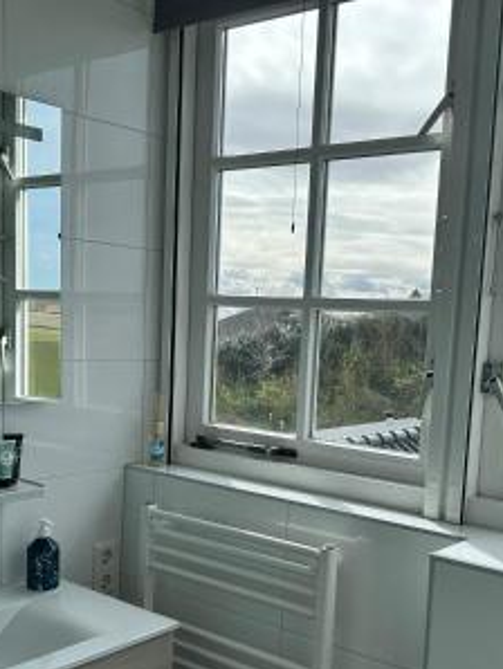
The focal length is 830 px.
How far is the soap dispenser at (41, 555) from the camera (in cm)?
204.3
